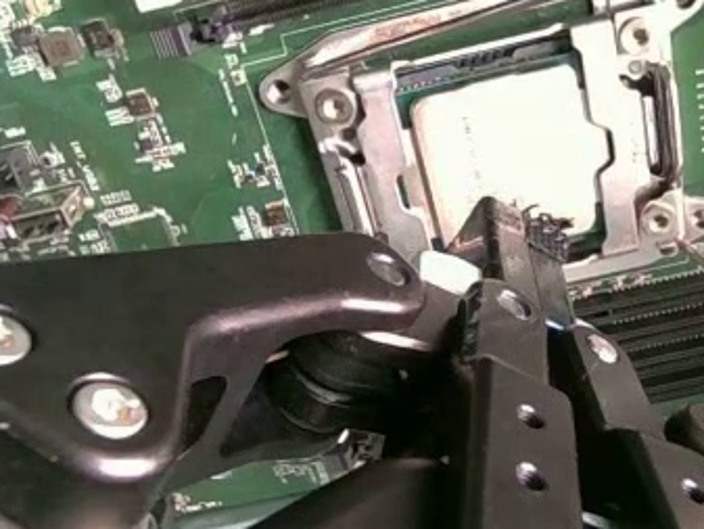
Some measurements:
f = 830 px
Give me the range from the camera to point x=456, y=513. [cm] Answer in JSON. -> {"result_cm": 7.7}
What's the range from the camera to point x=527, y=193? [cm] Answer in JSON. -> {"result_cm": 19.6}
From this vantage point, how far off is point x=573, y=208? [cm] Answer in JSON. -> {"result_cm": 19.7}
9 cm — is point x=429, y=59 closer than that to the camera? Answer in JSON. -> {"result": false}
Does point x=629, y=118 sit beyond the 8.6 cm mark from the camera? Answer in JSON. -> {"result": true}
